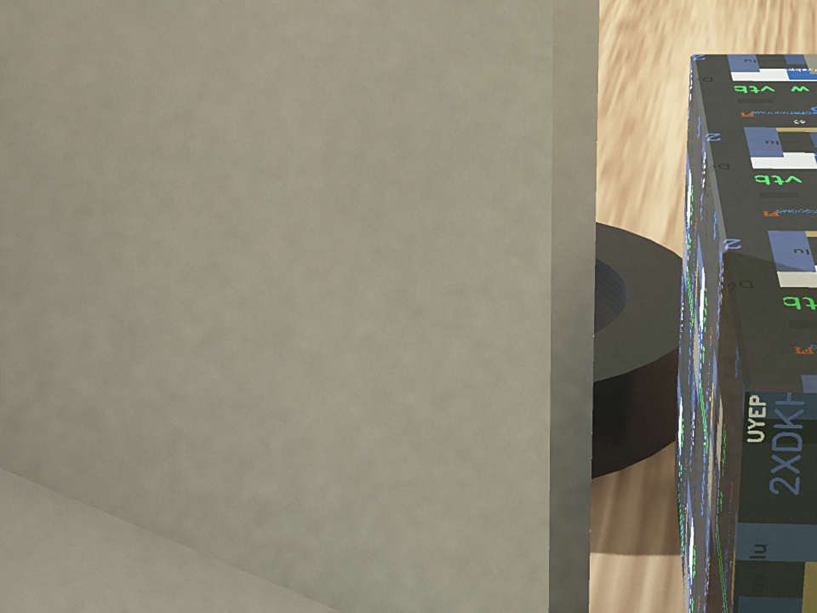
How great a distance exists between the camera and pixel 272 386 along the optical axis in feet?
1.09

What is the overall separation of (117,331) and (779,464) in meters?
0.16

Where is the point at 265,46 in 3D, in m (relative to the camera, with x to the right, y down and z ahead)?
(-0.024, -0.043, 0.304)

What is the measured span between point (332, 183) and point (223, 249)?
0.104 ft

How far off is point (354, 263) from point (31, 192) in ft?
0.27

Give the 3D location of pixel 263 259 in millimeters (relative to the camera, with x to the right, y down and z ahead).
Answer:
(-25, -8, 322)

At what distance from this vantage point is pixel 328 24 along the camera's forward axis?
29.4 centimetres

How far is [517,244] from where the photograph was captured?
0.28 m

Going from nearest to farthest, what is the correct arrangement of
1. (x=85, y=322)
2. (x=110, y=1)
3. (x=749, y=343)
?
(x=749, y=343)
(x=110, y=1)
(x=85, y=322)

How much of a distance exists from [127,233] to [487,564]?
0.303 ft

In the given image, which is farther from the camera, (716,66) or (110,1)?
(716,66)

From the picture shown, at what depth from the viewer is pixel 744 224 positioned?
28.4cm

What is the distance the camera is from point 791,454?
0.24m

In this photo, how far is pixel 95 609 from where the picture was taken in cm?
34.3

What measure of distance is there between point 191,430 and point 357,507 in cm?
4.1

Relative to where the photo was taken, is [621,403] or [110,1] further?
[621,403]

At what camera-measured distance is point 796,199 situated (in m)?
0.29

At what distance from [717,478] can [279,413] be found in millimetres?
89

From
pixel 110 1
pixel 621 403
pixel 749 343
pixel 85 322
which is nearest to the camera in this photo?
pixel 749 343

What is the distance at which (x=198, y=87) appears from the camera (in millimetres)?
317

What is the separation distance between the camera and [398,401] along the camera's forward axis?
0.31 metres

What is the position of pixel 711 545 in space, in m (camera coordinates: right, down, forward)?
(0.048, 0.038, 0.290)
